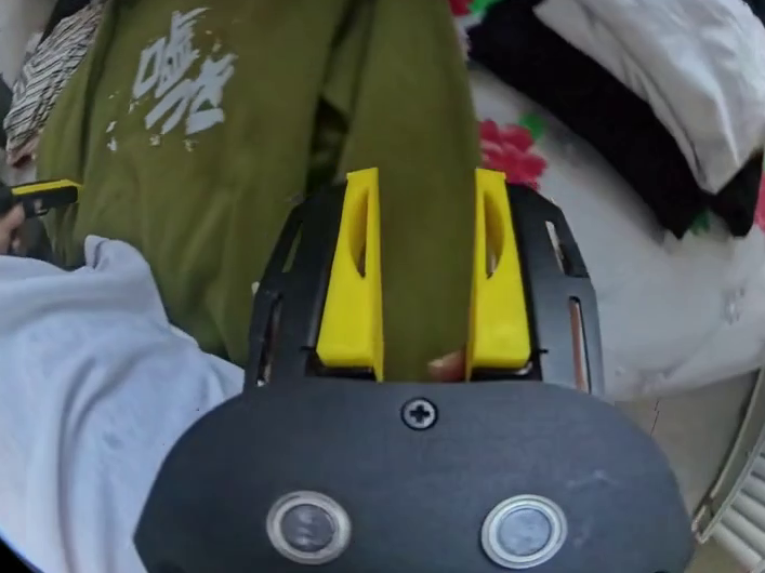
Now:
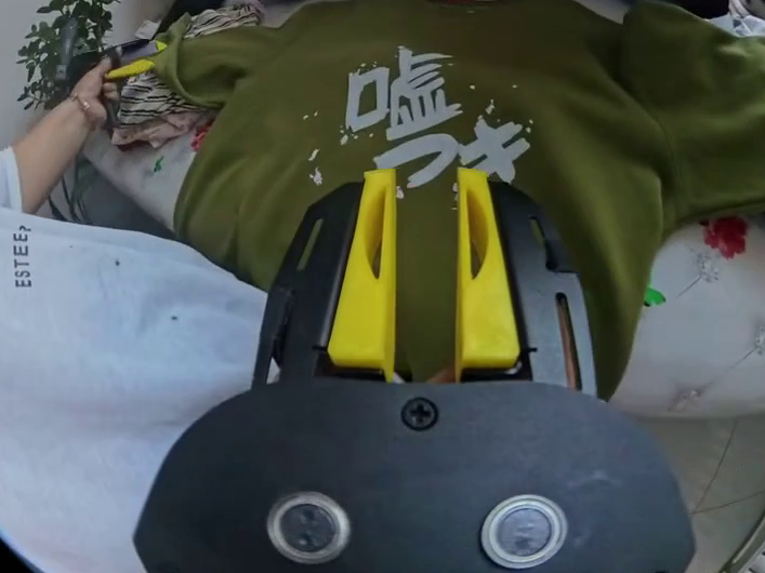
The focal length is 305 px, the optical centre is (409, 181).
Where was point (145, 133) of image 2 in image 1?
[26, 148]
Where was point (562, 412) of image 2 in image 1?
on the gripper
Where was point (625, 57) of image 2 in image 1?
out of view
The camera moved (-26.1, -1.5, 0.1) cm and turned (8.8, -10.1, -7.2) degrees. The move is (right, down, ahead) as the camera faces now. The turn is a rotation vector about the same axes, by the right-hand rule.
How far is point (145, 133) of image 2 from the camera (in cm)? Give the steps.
In image 1: (26, 148)
Lens distortion: too large to triangulate
Depth by eye: about 54.8 cm
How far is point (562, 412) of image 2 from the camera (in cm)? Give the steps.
In image 1: it moves with the camera, so can't triangulate
Depth by eye: about 4.2 cm
